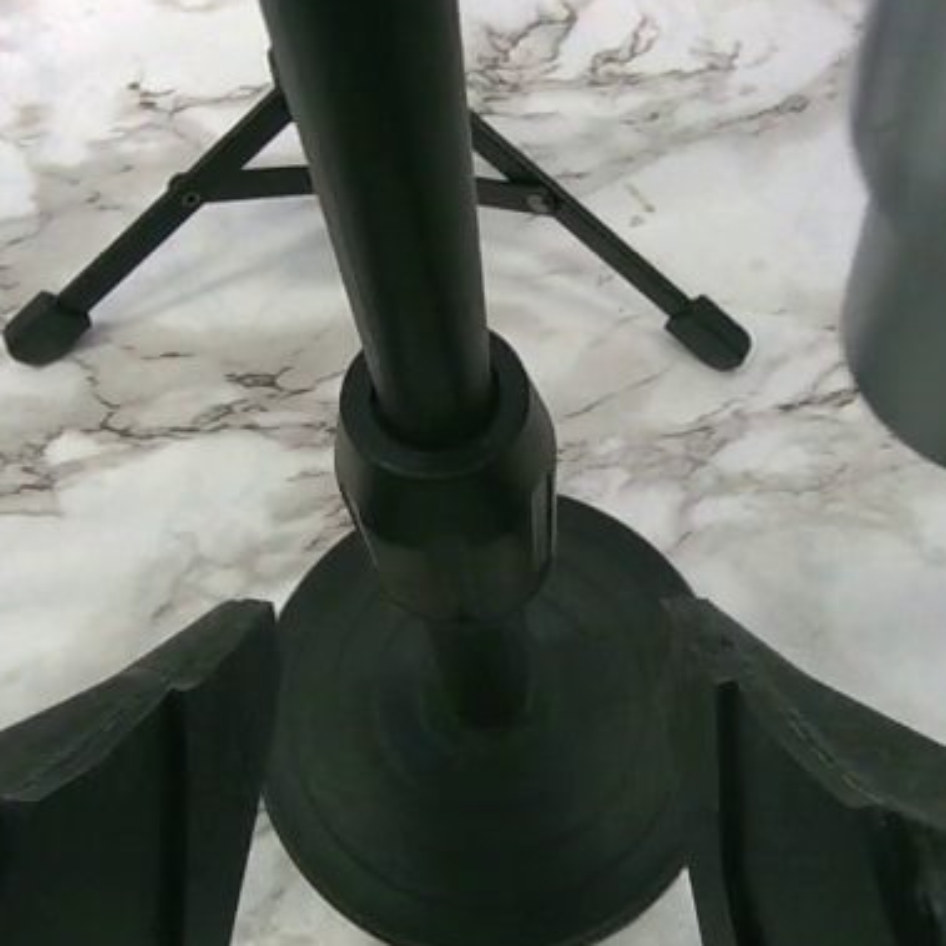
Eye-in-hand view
With the round-based stand near (502, 847) as the goal, is the required motion of the tripod near (41, 335) to the left or to the right in the image? -> Right
For moving the tripod near (41, 335) to the round-based stand near (502, 847), state the direction in the image: up or down. -> Down
do the fingertips undershoot the tripod near (41, 335) when the gripper goes 2 in forward? Yes or no? -> Yes
